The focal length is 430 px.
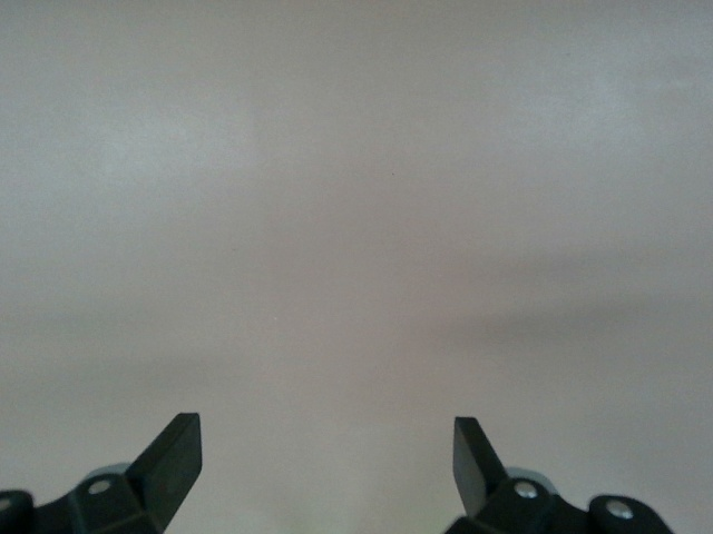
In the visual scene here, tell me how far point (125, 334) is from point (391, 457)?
0.40 m

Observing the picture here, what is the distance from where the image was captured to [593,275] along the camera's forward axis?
1.798ft

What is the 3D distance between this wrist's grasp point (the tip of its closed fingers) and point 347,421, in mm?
454

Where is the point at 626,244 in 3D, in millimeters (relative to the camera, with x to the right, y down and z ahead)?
(337, -31, 539)

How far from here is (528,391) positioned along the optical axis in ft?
1.90

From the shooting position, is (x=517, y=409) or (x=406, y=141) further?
(x=517, y=409)

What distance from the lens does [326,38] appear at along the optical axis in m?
0.50

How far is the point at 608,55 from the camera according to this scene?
497mm

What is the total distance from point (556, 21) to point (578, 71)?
0.204 ft

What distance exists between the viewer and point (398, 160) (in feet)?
1.72

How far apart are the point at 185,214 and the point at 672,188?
60.4 centimetres

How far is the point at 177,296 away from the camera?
0.56 meters

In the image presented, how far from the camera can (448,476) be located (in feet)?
1.98

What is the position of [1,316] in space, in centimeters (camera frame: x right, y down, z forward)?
(-47.5, 6.4, 56.8)

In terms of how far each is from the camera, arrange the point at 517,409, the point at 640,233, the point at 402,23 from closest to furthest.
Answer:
the point at 402,23
the point at 640,233
the point at 517,409

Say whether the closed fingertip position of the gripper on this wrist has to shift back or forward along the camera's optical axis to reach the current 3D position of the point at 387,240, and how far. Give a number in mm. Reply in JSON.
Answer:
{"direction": "forward", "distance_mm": 379}

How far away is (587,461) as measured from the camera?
0.60m

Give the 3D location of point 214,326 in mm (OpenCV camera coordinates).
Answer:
(-191, 76, 568)

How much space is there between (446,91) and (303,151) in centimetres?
18.4

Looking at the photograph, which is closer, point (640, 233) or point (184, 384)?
point (640, 233)

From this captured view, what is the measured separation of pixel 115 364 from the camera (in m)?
0.58

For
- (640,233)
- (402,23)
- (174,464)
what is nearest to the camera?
(174,464)

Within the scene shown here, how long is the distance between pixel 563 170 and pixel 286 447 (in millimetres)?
517

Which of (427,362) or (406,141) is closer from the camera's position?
(406,141)

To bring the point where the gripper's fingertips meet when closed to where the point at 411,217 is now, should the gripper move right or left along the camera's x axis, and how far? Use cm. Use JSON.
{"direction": "right", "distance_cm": 7.6}

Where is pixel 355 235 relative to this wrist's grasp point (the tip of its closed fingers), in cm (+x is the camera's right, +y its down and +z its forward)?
(0.7, -10.2, 37.9)
